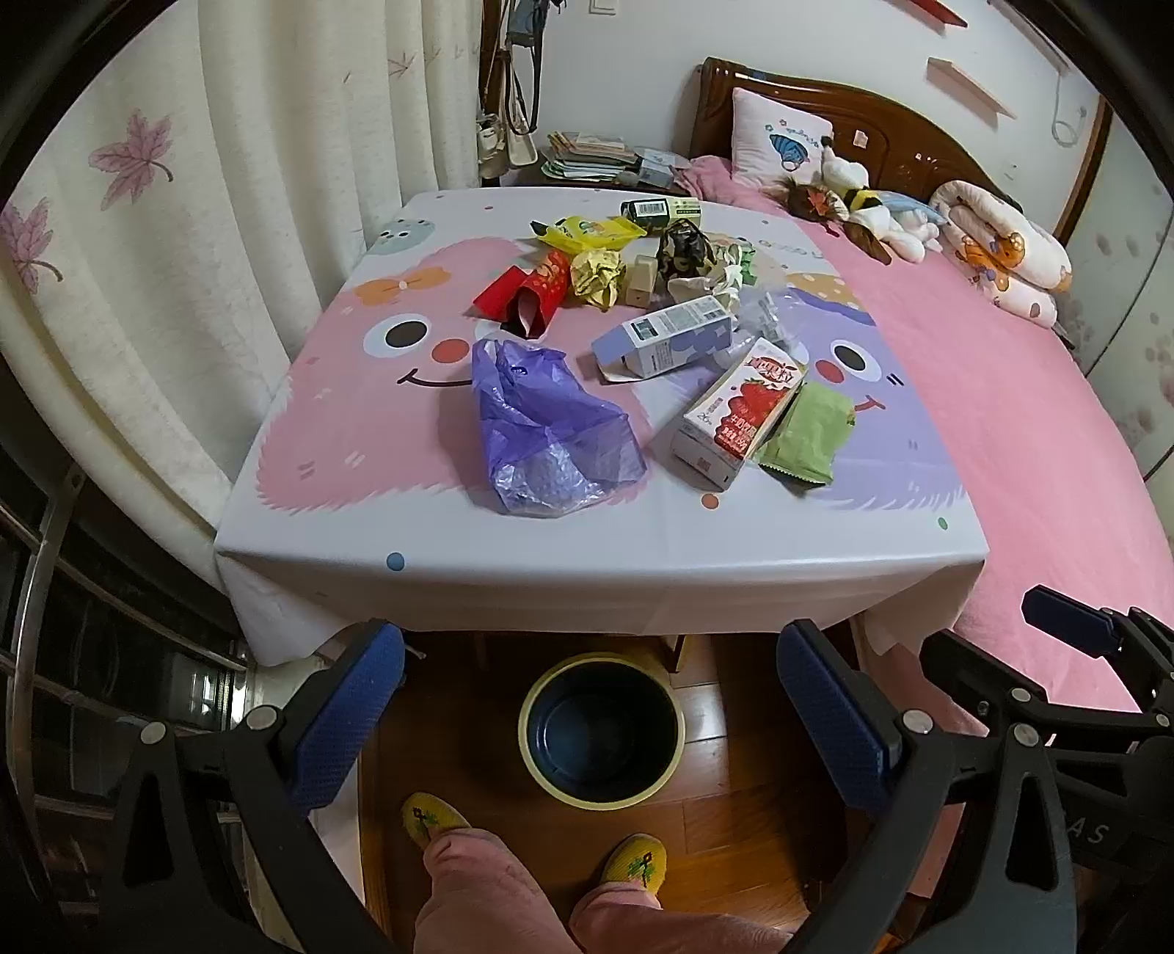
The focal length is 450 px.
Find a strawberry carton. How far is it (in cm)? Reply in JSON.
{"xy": [731, 419], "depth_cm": 28.7}
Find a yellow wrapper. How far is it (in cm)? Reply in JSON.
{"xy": [596, 273], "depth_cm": 39.1}
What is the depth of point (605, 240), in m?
0.438
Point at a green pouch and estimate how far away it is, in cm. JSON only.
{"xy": [817, 425], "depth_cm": 30.8}
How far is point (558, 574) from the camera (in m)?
0.269
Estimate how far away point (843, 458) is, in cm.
33.0
